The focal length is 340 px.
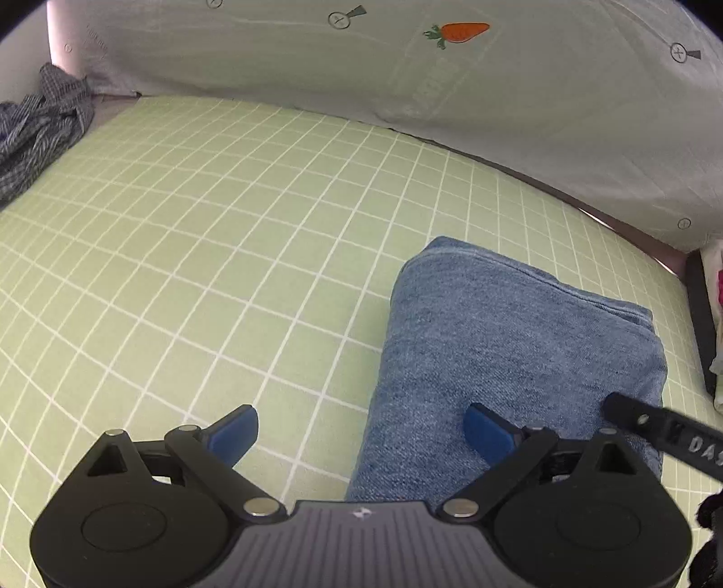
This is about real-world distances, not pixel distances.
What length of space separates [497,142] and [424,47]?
0.157 meters

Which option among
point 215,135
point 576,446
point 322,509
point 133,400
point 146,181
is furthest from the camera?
point 215,135

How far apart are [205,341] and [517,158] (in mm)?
420

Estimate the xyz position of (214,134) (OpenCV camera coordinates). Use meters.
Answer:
(-0.188, -0.249, 0.350)

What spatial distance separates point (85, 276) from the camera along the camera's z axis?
0.703ft

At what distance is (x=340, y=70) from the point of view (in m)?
0.332

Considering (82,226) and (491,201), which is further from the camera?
(491,201)

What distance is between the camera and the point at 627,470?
2.57 inches

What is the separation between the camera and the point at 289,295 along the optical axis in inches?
9.30

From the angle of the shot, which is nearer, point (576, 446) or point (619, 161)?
point (576, 446)

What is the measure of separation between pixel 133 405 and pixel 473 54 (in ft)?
1.447

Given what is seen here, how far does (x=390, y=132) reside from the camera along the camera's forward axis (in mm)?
399

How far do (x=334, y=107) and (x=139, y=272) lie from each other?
338mm

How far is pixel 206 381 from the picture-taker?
19.2 cm

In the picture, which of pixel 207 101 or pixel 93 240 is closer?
pixel 93 240

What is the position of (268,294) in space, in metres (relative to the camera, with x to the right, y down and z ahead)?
(-0.067, -0.025, 0.234)

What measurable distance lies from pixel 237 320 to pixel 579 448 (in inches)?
8.18

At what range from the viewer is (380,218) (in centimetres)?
29.8

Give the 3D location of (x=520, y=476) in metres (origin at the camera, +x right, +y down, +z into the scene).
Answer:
(0.038, 0.035, 0.069)

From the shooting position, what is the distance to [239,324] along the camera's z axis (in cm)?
21.7

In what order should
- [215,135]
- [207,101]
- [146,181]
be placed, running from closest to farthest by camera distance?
[146,181]
[215,135]
[207,101]

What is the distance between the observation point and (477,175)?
14.97 inches

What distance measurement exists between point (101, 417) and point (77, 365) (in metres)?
0.049
